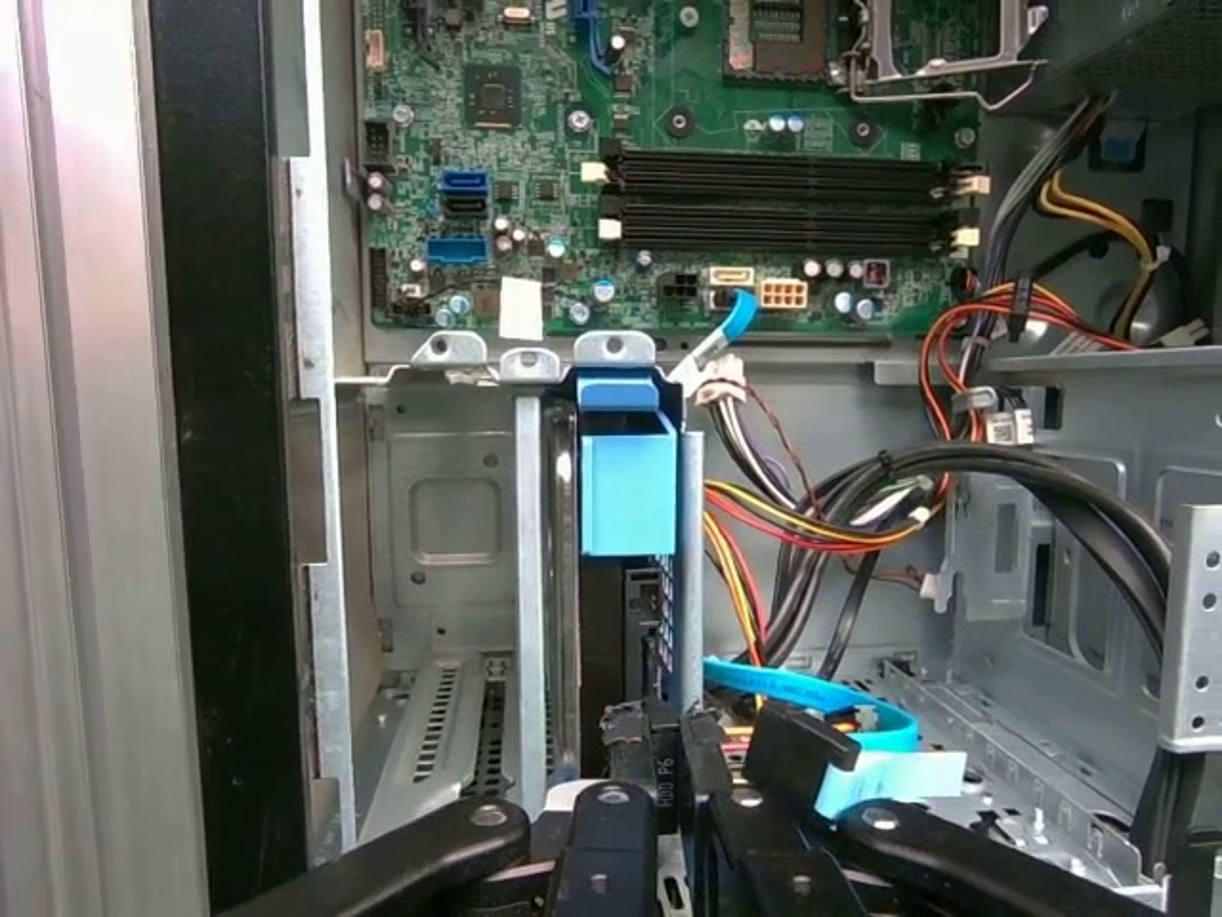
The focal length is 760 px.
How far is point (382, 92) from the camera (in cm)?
27.7
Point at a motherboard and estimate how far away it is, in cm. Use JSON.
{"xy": [631, 161], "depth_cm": 28.7}
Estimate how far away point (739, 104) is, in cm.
29.3
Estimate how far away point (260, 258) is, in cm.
13.3
